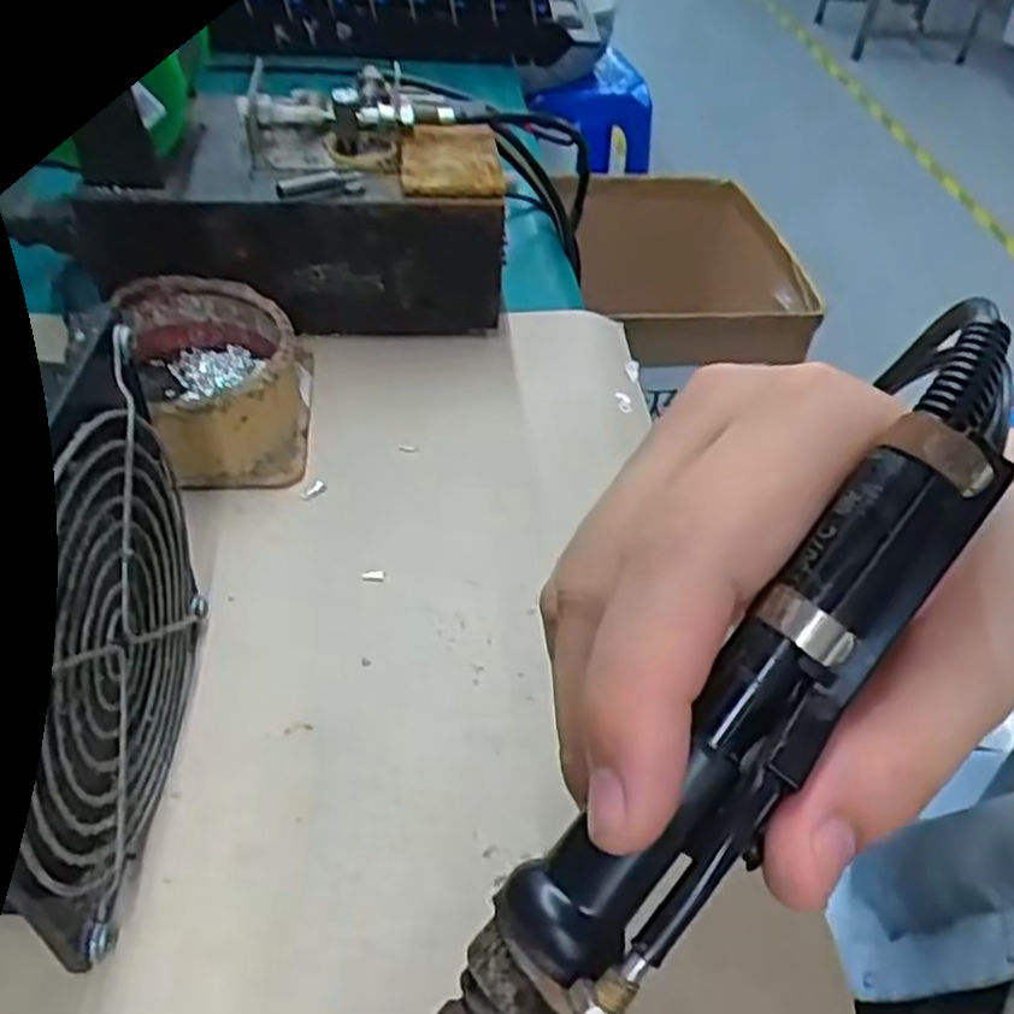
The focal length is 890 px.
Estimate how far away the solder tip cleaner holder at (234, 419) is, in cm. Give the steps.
Endpoints: (211, 279), (211, 489)
Real size ~ 8.5 cm
Size in pixels = 489 - 279 = 210 px
Depth = focal length * real size / size in pixels = 890 * 8.5 / 210 = 36.0 cm
